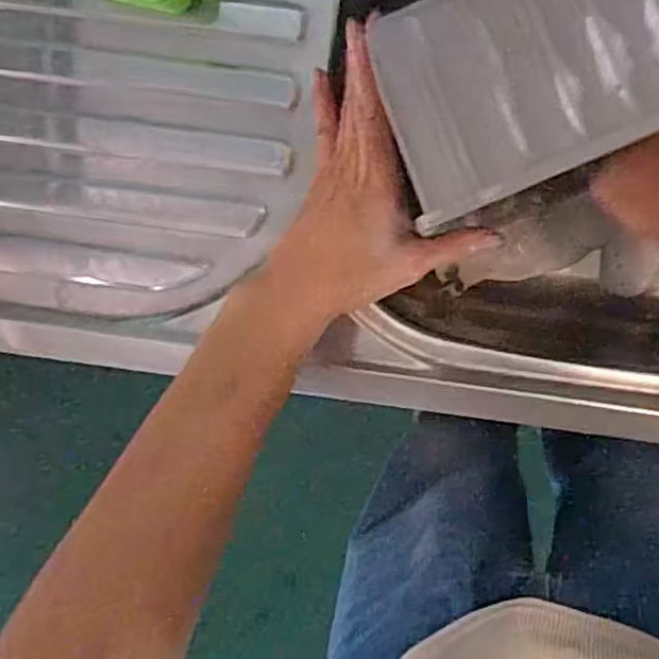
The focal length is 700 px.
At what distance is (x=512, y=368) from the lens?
435 mm

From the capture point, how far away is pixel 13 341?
53.3 cm

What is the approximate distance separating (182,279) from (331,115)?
140 mm

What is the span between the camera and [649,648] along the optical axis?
0.383 metres

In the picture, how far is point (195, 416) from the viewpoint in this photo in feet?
1.157

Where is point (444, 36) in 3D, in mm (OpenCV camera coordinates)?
(56, -143, 317)

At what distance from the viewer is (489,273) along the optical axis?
1.735 ft

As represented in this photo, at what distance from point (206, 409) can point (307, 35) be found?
0.720ft

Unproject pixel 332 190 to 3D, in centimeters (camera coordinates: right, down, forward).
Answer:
(0.5, -7.6, 37.0)

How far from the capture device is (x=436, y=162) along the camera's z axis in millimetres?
320

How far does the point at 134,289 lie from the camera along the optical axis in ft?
1.548

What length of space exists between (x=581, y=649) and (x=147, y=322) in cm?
31.6

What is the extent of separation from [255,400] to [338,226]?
9.3cm

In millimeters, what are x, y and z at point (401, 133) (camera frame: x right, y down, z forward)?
(36, -95, 324)

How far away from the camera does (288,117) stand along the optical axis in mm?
425

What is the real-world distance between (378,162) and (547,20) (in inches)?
4.32

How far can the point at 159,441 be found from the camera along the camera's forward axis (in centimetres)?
35.2
